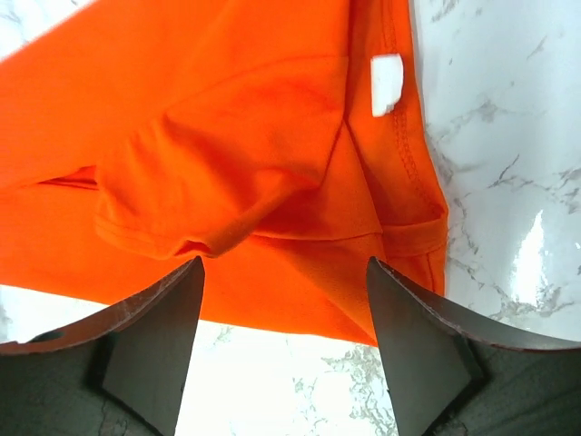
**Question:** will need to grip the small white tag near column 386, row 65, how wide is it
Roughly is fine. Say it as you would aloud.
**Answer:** Fourteen millimetres

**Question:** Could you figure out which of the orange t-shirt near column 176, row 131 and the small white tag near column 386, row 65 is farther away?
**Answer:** The orange t-shirt

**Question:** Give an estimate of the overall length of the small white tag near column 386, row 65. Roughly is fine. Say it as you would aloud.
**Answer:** Twenty-seven millimetres

